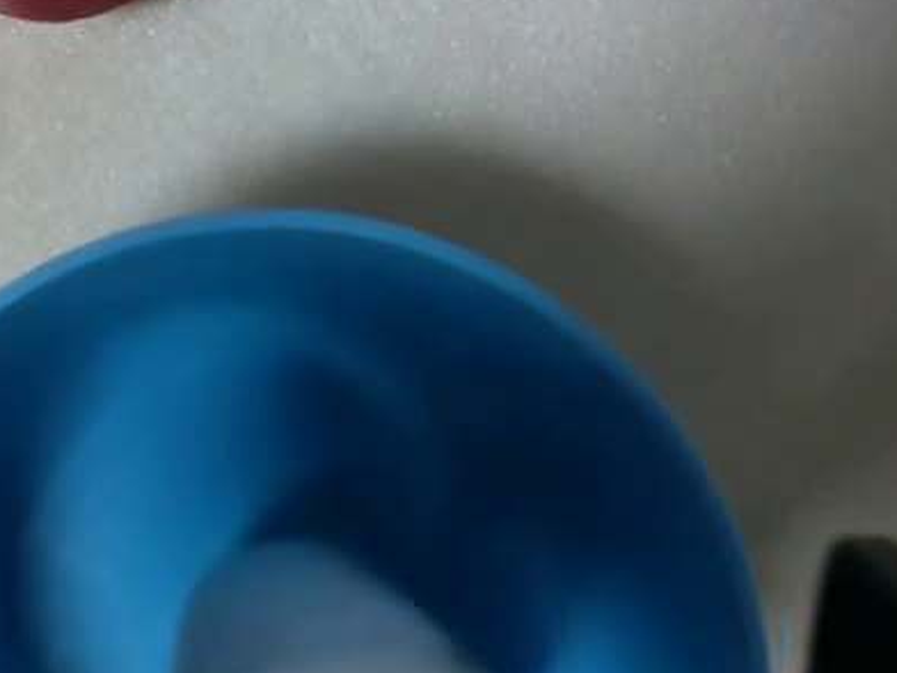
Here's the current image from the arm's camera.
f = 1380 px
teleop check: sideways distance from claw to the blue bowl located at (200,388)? 0.015 m left
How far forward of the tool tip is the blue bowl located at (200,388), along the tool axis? 0.080 m
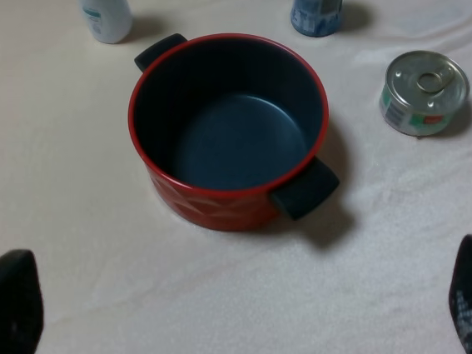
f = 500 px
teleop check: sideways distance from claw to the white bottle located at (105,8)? 0.109 m left
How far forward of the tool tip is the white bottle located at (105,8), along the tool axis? 0.369 m
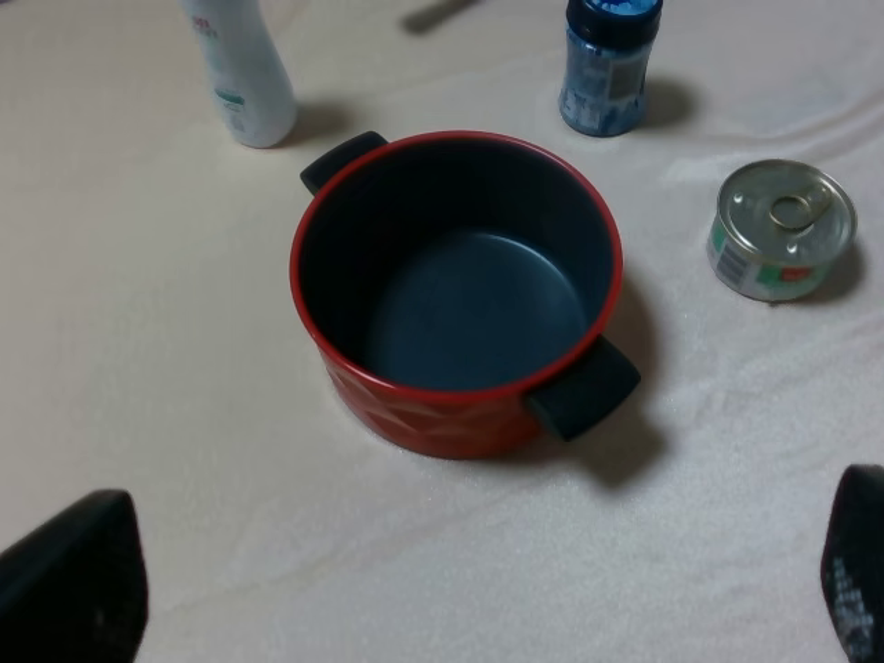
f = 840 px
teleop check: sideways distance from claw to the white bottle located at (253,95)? 0.108 m left
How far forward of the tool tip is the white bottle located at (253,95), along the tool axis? 0.372 m
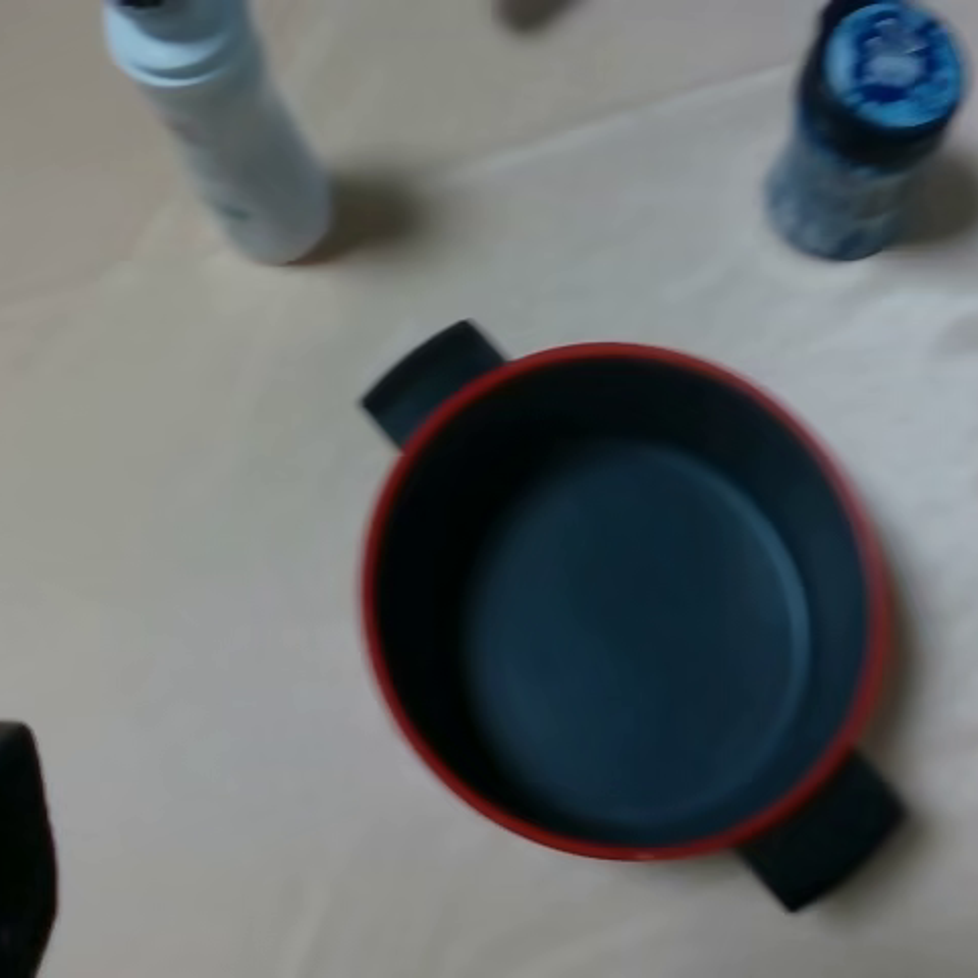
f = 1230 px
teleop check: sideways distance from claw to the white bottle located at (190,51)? 0.084 m left
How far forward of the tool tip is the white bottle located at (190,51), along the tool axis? 0.246 m
